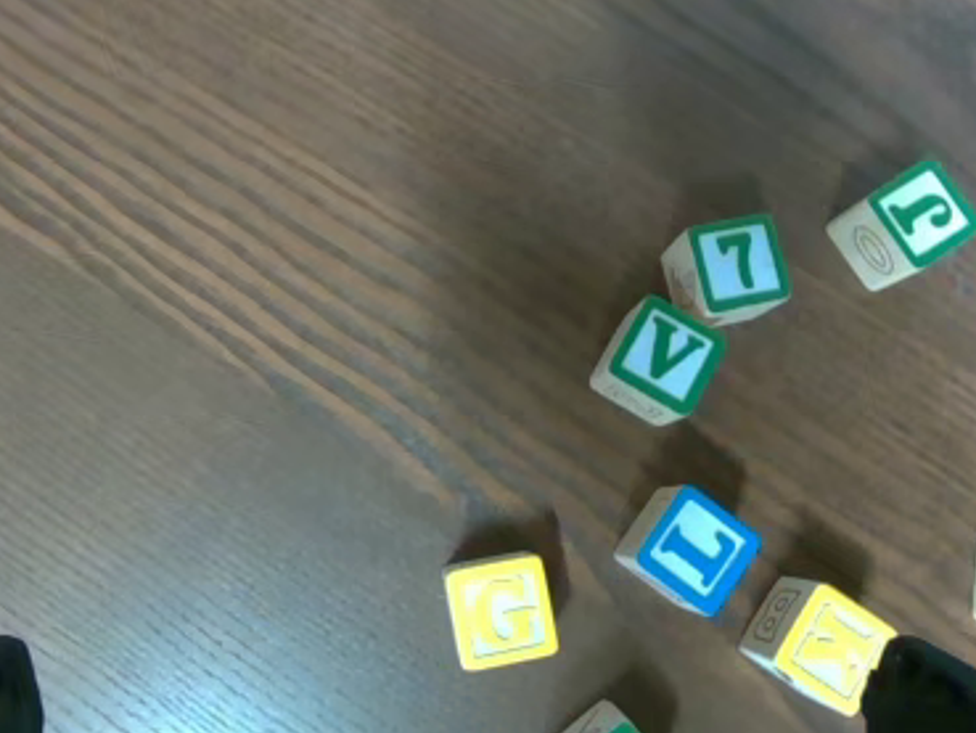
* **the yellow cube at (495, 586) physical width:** 3.1 centimeters
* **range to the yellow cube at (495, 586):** 26.3 centimeters
